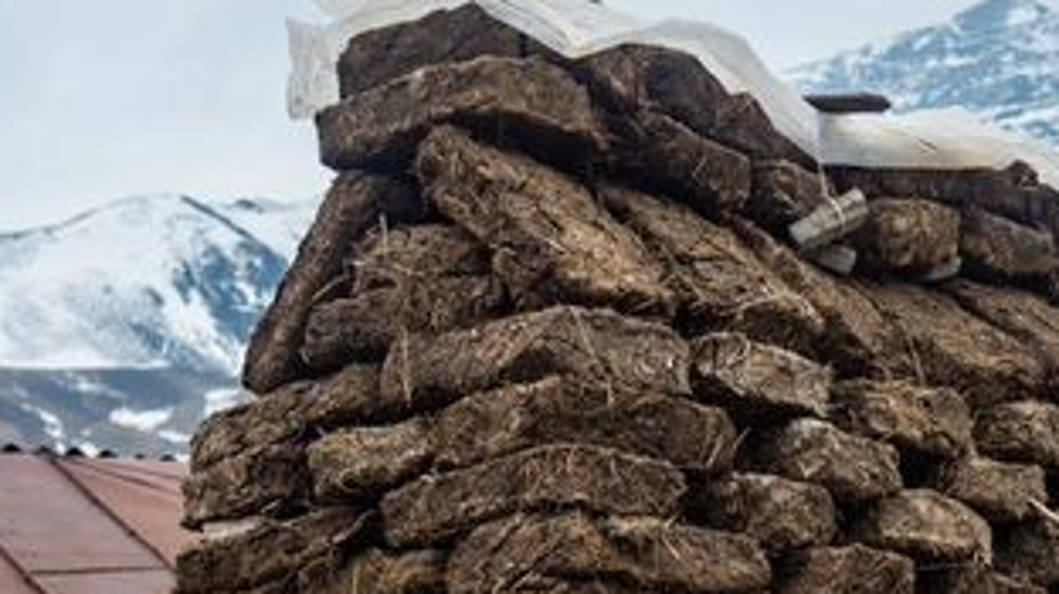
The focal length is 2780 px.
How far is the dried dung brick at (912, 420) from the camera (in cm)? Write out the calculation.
Opposite edges: (835, 403), (973, 431)
Physical size ≈ 23.5 cm
Size in pixels = √((973 - 835)² + (431 - 403)²) = 141 px
Depth = focal length × physical size / size in pixels = 2780 × 23.5 / 141 = 463.3 cm
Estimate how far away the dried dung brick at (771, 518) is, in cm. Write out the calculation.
Opposite edges: (706, 502), (838, 529)
Physical size ≈ 21.2 cm
Size in pixels = √((838 - 706)² + (529 - 502)²) = 135 px
Depth = focal length × physical size / size in pixels = 2780 × 21.2 / 135 = 436.6 cm
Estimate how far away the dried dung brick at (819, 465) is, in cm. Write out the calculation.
Opposite edges: (766, 433), (900, 489)
Physical size ≈ 23.2 cm
Size in pixels = √((900 - 766)² + (489 - 433)²) = 145 px
Depth = focal length × physical size / size in pixels = 2780 × 23.2 / 145 = 444.8 cm
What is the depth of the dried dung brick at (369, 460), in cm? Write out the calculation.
Opposite edges: (306, 469), (432, 453)
Physical size ≈ 20.0 cm
Size in pixels = √((432 - 306)² + (469 - 453)²) = 127 px
Depth = focal length × physical size / size in pixels = 2780 × 20.0 / 127 = 437.8 cm
